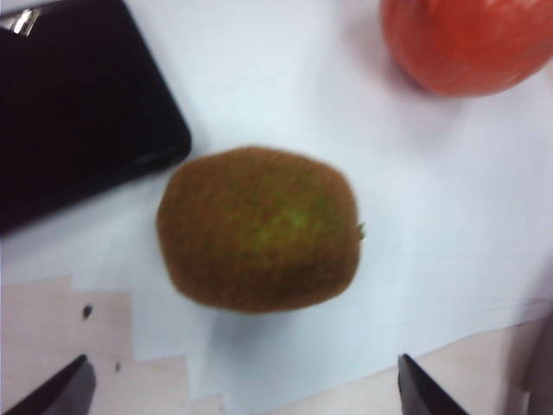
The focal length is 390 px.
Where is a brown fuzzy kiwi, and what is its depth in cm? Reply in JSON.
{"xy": [257, 229], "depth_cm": 11.5}
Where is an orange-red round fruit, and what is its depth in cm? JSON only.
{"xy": [461, 47], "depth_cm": 13.8}
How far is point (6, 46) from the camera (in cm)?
15.4
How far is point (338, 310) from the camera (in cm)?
17.0
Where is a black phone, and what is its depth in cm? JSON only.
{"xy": [91, 117], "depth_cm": 15.5}
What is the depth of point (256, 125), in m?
0.179
